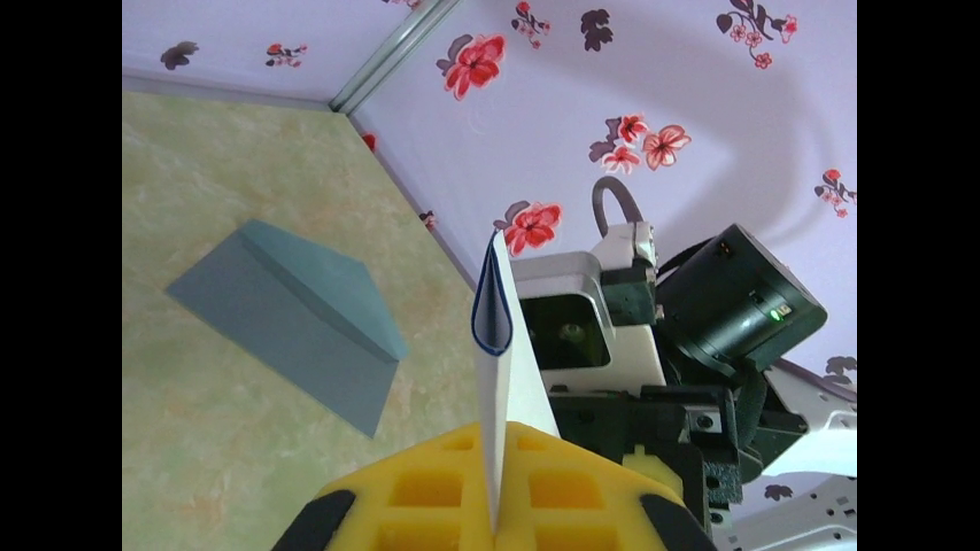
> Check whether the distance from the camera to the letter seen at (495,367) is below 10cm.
Yes.
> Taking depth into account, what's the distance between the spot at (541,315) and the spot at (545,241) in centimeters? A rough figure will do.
Approx. 61cm.
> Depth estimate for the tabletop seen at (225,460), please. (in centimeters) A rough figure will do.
Approx. 32cm.
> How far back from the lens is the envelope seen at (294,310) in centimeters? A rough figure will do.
Approx. 45cm.
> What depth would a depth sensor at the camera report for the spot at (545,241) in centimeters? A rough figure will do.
Approx. 77cm.
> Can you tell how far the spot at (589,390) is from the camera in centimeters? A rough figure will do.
Approx. 20cm.
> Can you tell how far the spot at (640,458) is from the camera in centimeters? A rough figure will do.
Approx. 16cm.
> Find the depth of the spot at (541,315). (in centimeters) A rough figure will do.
Approx. 17cm.
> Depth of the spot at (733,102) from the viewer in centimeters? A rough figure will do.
Approx. 64cm.
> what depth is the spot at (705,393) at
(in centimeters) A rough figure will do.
Approx. 18cm.
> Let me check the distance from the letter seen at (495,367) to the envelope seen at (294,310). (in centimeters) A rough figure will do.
Approx. 43cm.
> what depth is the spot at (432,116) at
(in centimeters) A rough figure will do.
Approx. 76cm.
